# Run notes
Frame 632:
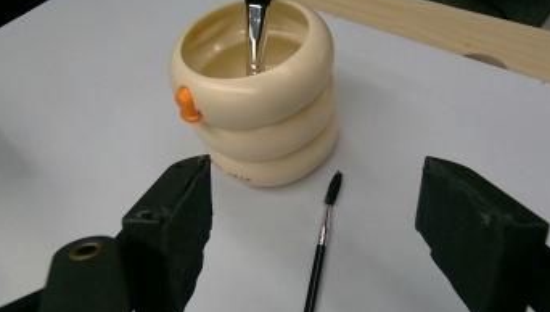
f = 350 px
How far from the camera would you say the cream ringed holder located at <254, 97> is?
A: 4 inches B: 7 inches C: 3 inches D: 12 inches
B
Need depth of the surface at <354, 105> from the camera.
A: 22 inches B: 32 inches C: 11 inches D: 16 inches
C
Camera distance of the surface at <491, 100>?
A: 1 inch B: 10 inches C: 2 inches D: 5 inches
B
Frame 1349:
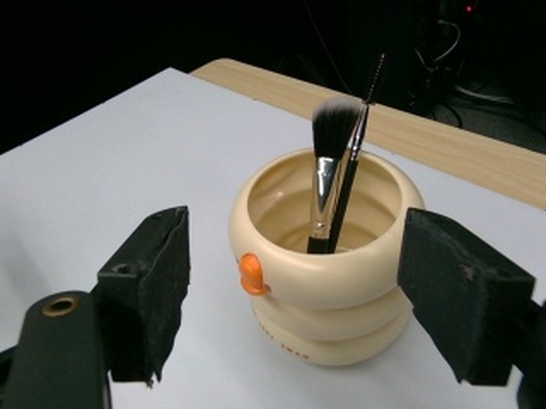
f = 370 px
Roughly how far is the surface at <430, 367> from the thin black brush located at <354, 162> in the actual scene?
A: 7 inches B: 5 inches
B
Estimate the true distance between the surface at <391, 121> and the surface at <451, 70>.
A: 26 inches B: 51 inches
B
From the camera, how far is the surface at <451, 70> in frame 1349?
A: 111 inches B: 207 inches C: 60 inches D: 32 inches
C
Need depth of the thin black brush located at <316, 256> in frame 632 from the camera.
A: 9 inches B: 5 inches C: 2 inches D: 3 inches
A
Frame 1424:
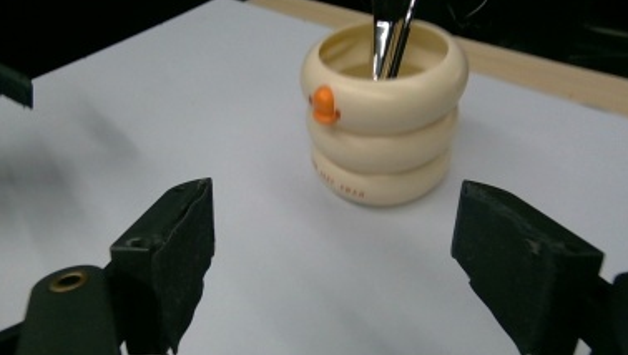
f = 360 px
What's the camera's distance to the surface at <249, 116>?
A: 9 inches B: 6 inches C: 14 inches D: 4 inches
C
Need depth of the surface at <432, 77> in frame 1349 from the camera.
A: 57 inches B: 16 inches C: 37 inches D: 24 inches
A
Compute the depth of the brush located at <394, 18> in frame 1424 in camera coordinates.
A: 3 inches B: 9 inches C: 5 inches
B
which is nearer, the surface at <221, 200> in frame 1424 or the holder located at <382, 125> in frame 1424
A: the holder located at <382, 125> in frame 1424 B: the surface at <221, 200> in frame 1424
A
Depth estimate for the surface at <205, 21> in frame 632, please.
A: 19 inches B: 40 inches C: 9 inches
C
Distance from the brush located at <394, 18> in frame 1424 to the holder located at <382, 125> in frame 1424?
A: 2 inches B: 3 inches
B
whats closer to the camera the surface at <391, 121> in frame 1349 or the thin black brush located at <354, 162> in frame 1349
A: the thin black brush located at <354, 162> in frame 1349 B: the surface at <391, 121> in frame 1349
A
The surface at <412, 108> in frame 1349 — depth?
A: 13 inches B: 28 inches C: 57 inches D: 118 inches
C
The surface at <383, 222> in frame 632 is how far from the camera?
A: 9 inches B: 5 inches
A
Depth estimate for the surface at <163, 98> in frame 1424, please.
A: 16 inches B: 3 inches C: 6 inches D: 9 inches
A
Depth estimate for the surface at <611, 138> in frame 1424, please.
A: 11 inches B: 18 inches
A
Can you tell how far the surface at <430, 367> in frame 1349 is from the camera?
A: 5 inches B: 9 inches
B
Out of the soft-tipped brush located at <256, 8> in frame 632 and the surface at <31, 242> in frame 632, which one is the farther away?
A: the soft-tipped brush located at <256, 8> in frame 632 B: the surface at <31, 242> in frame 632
B
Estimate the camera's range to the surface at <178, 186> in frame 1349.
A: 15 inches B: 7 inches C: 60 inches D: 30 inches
A
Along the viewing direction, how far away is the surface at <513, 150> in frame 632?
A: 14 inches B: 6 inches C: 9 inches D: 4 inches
C
